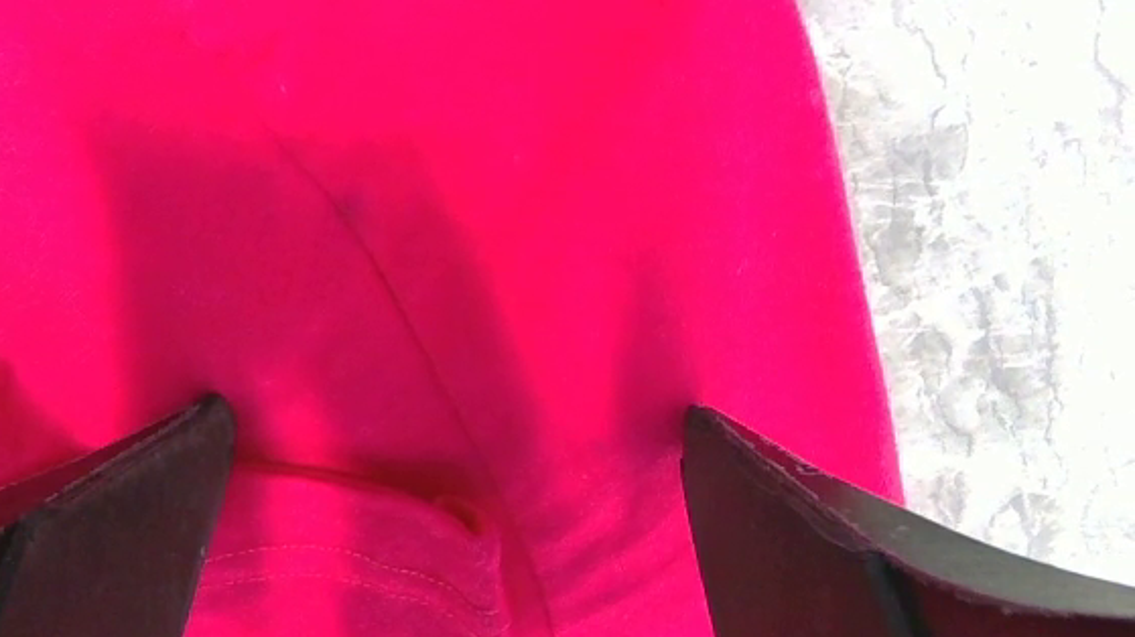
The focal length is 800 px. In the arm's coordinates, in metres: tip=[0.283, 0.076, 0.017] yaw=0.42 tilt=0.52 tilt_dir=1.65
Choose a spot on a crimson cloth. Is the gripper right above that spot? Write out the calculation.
Crimson cloth: at (411, 143)
Going straight down, the gripper lands at: (449, 414)
Offset right in the image ~ -0.006 m
Offset up in the image ~ 0.051 m
Image right, in the arm's axes = (cos(yaw), sin(yaw)) = (cos(0.42), sin(0.42)) = (0.913, 0.408)
Image up, in the arm's axes = (-sin(yaw), cos(yaw)) = (-0.408, 0.913)
Move = offset right * image right + offset up * image up = -0.006 * (0.913, 0.408) + 0.051 * (-0.408, 0.913) = (-0.026, 0.044) m
Goal = tip + move = (0.283, 0.076) + (-0.026, 0.044) = (0.257, 0.120) m
Length of the move = sqrt((-0.026)**2 + 0.044**2) = 0.051 m
Lined up (within 0.02 m)? 0.051 >= 0.02, so no
